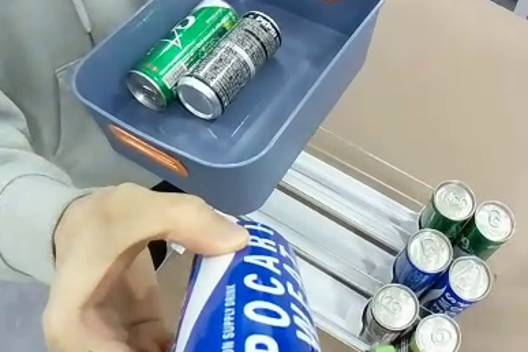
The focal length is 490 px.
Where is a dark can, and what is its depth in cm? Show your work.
Position in the image: (210, 86)
Edges: (213, 48), (247, 81)
Size in the image = sqrt((247 - 213)^2 + (81 - 48)^2) = 47 px
True size: about 4.6 cm
Distance from the camera = focal length * true size / size in the image = 490 * 4.6 / 47 = 48.0 cm
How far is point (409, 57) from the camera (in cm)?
80.6
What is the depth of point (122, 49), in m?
0.450
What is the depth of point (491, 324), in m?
0.600
